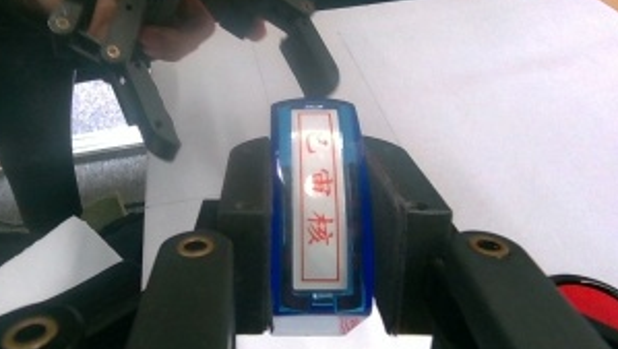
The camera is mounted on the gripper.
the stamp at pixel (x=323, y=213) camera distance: 9.1 cm
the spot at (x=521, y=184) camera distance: 33.4 cm
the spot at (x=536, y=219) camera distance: 31.3 cm
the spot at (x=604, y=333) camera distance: 6.9 cm
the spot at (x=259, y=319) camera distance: 8.1 cm
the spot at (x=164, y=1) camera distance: 20.8 cm
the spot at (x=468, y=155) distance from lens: 35.3 cm
